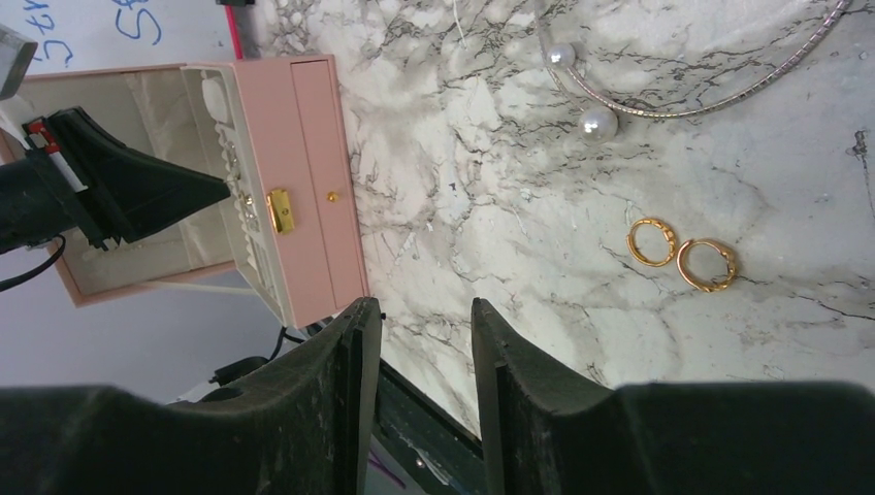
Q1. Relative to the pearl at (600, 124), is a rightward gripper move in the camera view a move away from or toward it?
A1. Toward.

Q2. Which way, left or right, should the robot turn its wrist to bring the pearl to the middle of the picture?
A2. Right.

